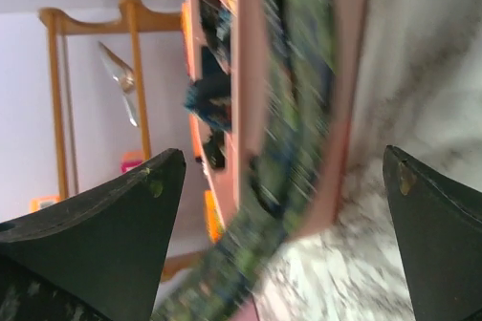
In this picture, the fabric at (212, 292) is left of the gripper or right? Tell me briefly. Horizontally, the fabric at (212, 292) is offset from the gripper to the left.
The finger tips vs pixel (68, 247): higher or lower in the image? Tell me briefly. In the image, the finger tips appear higher than pixel (68, 247).
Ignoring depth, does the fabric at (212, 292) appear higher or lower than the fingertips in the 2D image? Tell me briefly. In the 2D image, the fabric at (212, 292) appears lower than the fingertips.
